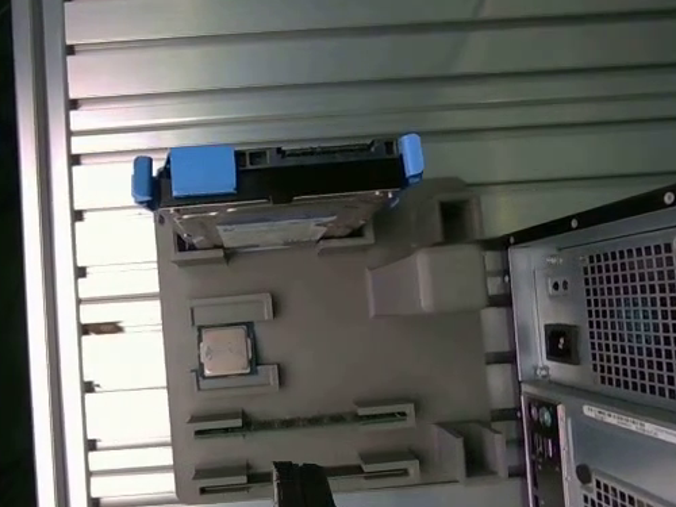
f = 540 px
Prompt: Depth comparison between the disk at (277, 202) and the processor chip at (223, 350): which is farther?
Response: the processor chip

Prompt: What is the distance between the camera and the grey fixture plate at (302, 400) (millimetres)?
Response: Its depth is about 362 millimetres.

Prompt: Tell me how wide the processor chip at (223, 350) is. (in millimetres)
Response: Maybe 35 millimetres.

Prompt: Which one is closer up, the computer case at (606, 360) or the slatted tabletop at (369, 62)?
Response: Going with the computer case.

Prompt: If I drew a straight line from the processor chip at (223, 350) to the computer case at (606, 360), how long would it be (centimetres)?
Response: 22.4 centimetres

